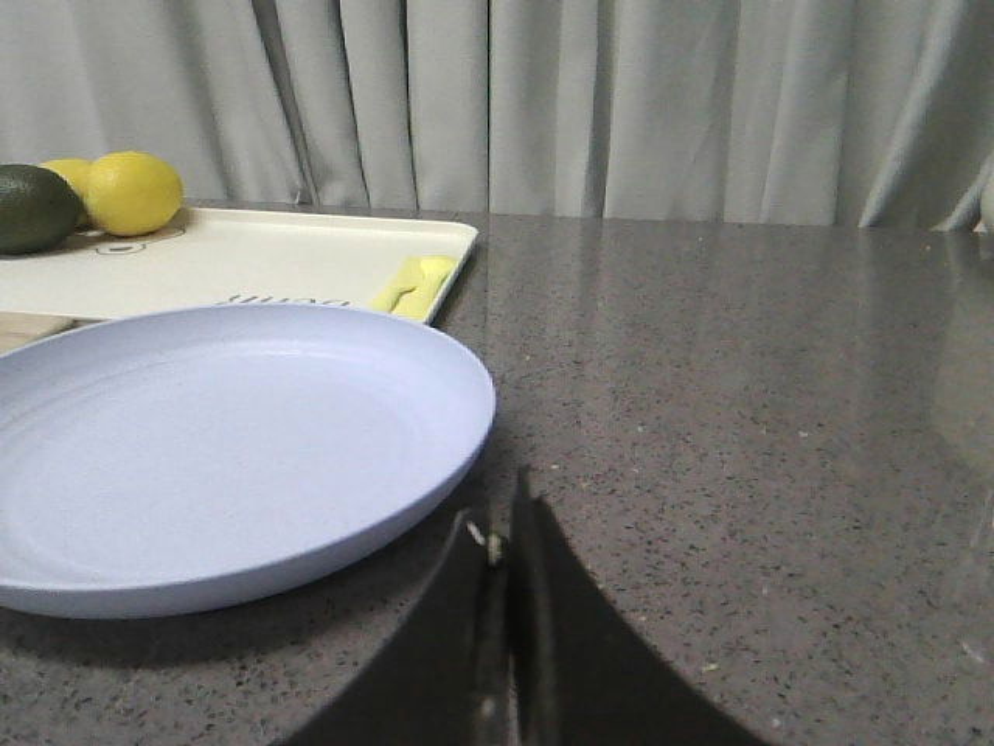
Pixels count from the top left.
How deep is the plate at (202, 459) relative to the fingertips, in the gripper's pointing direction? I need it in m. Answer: ~0.187 m
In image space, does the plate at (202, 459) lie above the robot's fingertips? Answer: yes
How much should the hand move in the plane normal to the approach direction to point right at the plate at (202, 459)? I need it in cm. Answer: 12.6 cm to the left, 8.3 cm down
